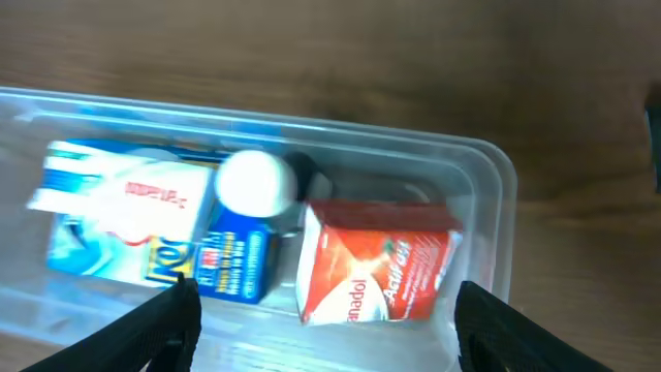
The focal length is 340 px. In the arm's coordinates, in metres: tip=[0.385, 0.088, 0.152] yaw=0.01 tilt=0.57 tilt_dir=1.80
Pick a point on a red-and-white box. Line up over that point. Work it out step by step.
Red-and-white box: pixel (377, 258)
Spot straight below the gripper: (351, 269)
Offset right in the picture ≈ 0.014 m
Offset up in the picture ≈ 0.006 m
Picture right, in the arm's axes = (cos(yaw), sin(yaw)) = (cos(0.01), sin(0.01)) = (1.000, 0.010)
Picture up, in the arm's axes = (-sin(yaw), cos(yaw)) = (-0.010, 1.000)
Move = offset right · picture right + offset up · picture up = 0.014 · (1.000, 0.010) + 0.006 · (-0.010, 1.000) = (0.014, 0.006) m
Target = tip + move = (0.385, 0.088) + (0.014, 0.006) = (0.399, 0.094) m
Length of the move = √(0.014² + 0.006²) = 0.015 m
Already lined up (within 0.02 m)? 0.015 < 0.02, so yes
